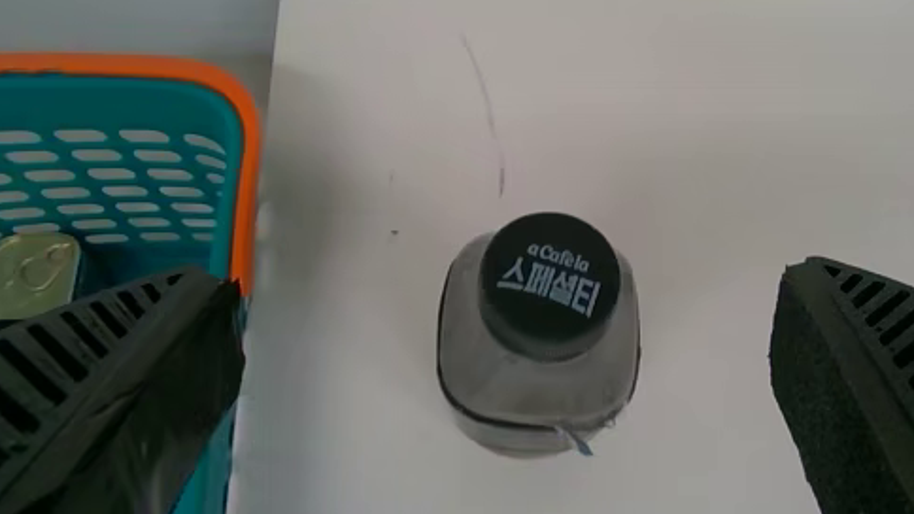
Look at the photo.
The physical width of the coffee bottle @ [535, 376] comes out to 2.5 inches.
Between the coffee bottle @ [535, 376] and the teal basket @ [233, 163], the more distant from the lens is the teal basket.
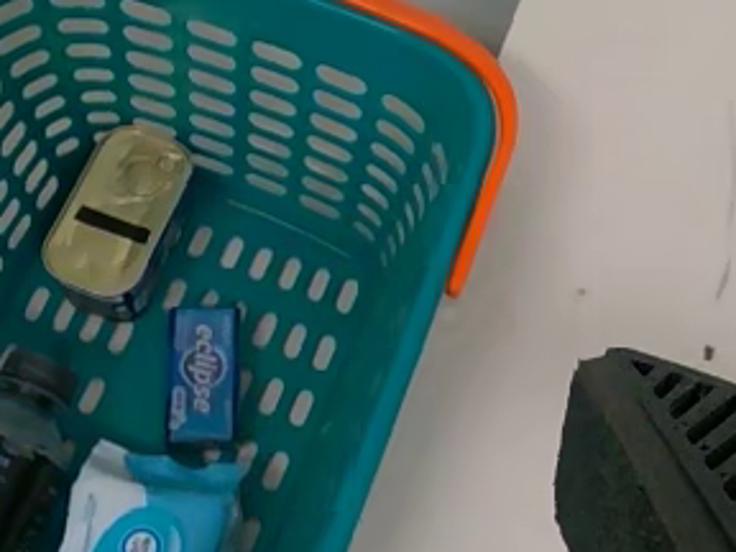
The physical width of the small blue rectangular box @ [200, 374] comes out to 1.4 inches.
Between the teal basket @ [361, 463] and the small blue rectangular box @ [200, 374], the more distant from the lens is the small blue rectangular box.
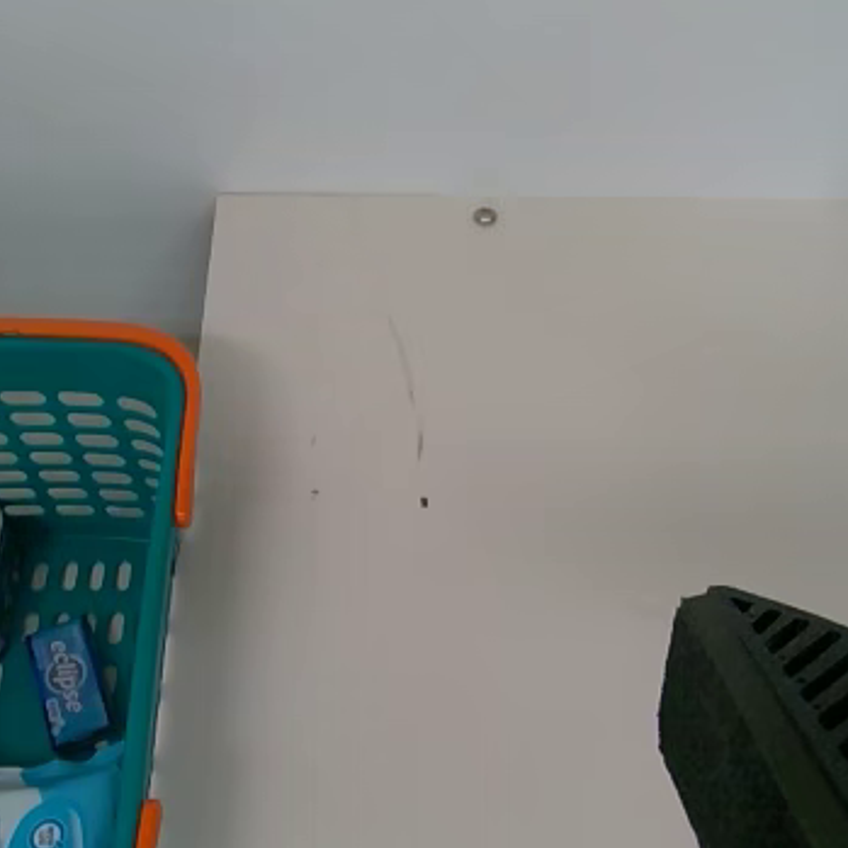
The physical width of the small blue pack @ [71, 688] comes out to 1.4 inches.
Between the small blue pack @ [71, 688] and the basket @ [176, 375], the more distant from the lens is the small blue pack.
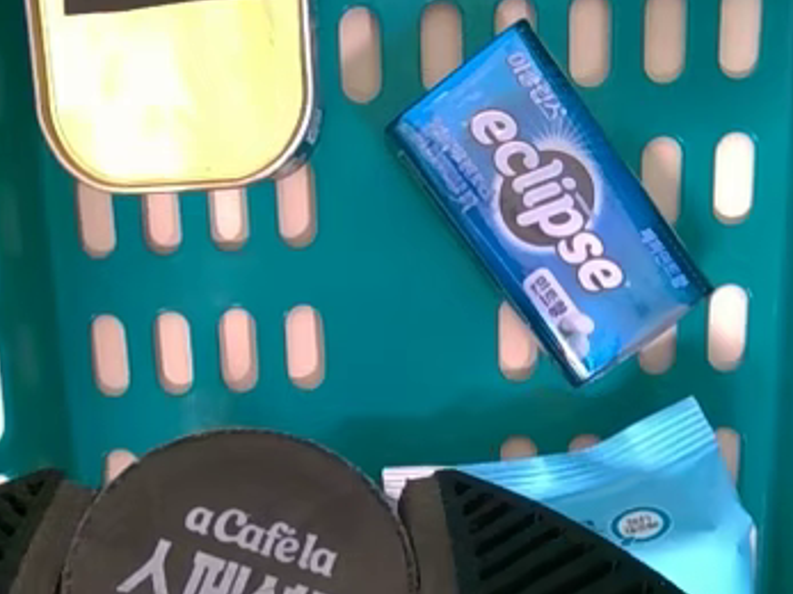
The physical width of the blue gum pack @ [554, 199] comes out to 1.5 inches.
Between the gold-lidded can @ [167, 35] and the light-blue pouch @ [636, 499], the more distant from the lens is the light-blue pouch.
